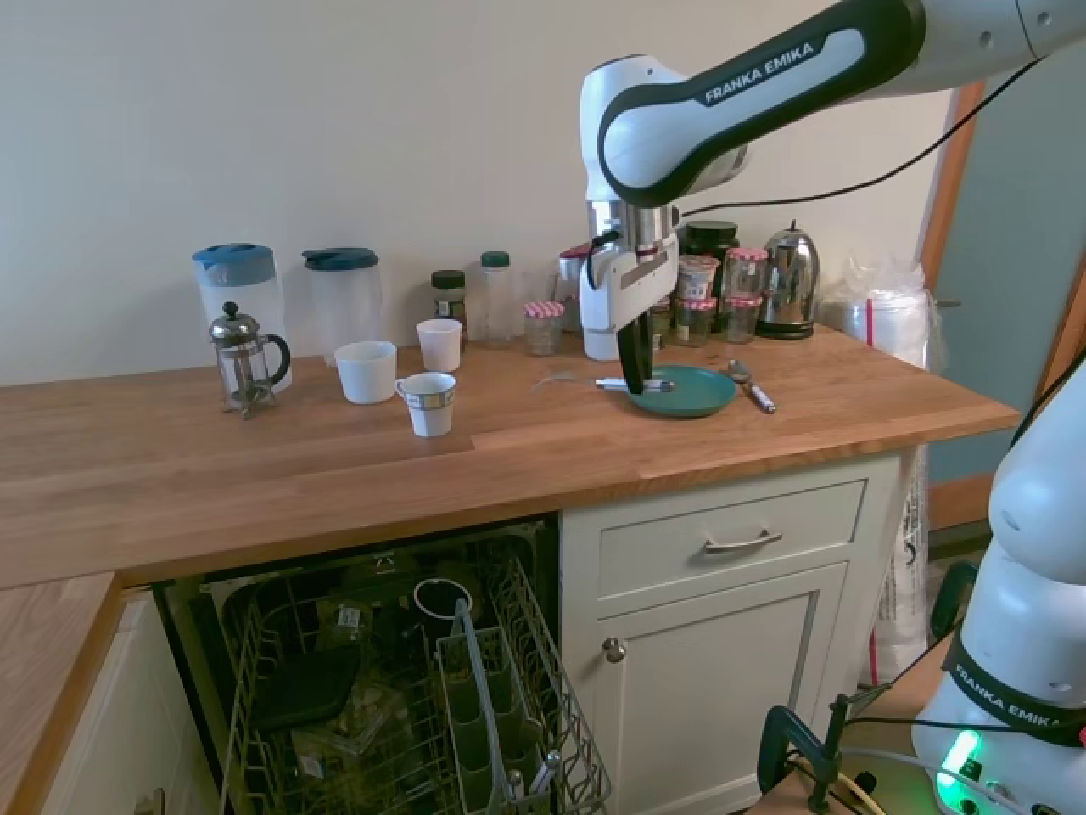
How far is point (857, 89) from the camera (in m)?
0.478
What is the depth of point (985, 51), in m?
0.462
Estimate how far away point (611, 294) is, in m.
0.675
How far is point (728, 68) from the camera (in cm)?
50.8
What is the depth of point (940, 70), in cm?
47.4
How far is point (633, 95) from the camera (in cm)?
55.5
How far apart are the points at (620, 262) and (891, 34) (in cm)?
29.7
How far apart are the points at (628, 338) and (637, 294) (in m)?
0.054
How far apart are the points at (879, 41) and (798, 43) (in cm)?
5.3
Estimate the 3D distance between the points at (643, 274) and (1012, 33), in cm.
37.0
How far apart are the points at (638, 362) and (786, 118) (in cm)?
32.3
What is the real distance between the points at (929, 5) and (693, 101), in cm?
16.2
